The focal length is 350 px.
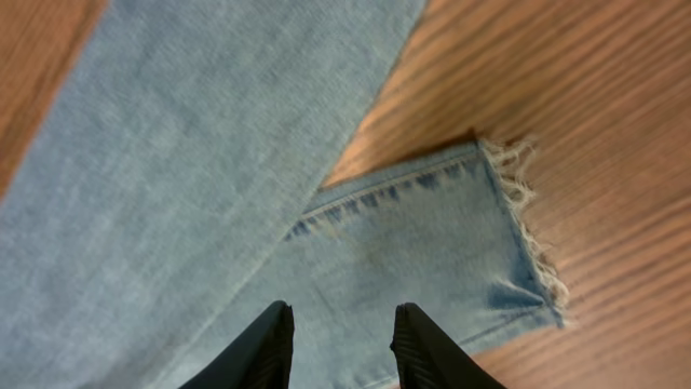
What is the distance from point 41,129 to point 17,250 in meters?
0.105

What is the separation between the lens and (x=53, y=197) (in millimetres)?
240

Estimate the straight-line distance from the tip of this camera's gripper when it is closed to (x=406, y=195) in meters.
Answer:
0.118

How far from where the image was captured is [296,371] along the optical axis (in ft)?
0.858

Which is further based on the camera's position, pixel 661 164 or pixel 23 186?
pixel 23 186

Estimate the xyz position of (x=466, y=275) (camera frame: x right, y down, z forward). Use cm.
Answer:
(7.6, 5.0, 21.3)

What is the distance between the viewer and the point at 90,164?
22.7 cm

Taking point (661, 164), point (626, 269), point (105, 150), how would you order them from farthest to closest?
1. point (105, 150)
2. point (626, 269)
3. point (661, 164)

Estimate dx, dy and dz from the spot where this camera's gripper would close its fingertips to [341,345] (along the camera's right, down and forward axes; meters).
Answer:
(0.000, 0.072, 0.152)

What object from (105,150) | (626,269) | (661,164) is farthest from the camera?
(105,150)

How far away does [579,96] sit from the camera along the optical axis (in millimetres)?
172

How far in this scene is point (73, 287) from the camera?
26.6 cm

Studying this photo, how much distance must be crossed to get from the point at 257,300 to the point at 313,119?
5.25 inches

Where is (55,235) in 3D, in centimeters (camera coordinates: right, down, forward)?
(-20.8, 3.0, 25.1)

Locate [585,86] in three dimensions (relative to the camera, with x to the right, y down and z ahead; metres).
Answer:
(0.119, -0.052, 0.170)

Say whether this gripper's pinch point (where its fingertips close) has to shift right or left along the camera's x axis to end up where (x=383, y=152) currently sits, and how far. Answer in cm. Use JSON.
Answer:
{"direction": "right", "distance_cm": 2.3}

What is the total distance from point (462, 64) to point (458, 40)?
11 mm

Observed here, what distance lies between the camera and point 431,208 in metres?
0.202

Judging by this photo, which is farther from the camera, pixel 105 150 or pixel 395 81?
pixel 105 150

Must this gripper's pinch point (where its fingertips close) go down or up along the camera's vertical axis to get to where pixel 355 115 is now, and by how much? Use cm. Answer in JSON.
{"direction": "up", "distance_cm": 7.7}

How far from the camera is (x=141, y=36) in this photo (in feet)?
0.633

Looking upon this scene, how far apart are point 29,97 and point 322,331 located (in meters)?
0.241

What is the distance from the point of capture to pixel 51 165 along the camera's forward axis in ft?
0.758

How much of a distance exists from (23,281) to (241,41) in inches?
10.30

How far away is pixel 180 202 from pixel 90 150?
0.066 m

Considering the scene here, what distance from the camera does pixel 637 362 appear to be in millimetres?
217

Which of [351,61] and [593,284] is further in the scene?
[593,284]
